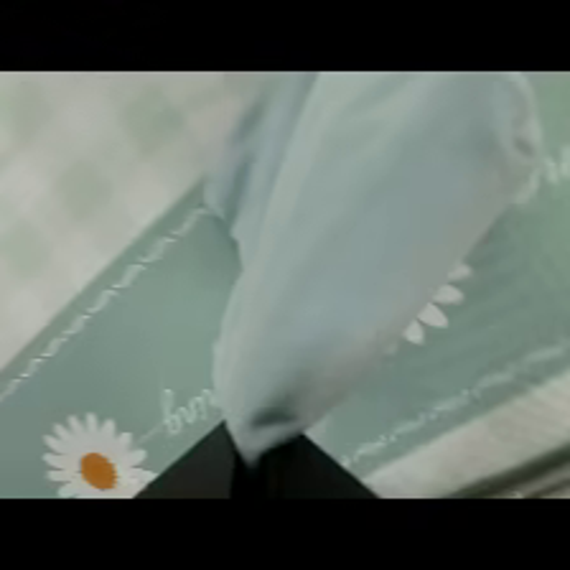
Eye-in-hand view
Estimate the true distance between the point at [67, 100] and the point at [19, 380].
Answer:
0.267 m
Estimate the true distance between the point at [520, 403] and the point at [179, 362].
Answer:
0.268 m
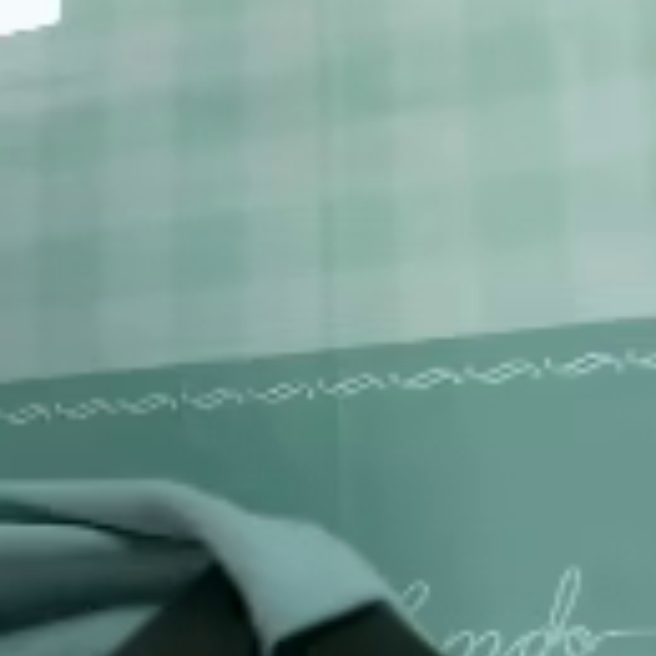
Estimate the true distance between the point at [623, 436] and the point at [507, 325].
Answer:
0.071 m
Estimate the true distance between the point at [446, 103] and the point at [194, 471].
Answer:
0.216 m
